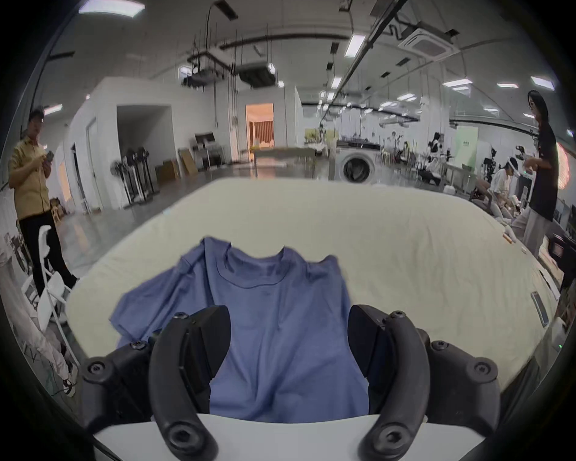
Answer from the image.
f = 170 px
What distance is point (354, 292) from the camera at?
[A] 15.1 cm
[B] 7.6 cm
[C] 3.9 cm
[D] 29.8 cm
[D]
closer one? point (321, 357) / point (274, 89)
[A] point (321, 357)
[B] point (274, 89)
[A]
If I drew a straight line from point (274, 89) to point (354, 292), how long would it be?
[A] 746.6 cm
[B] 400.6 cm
[A]
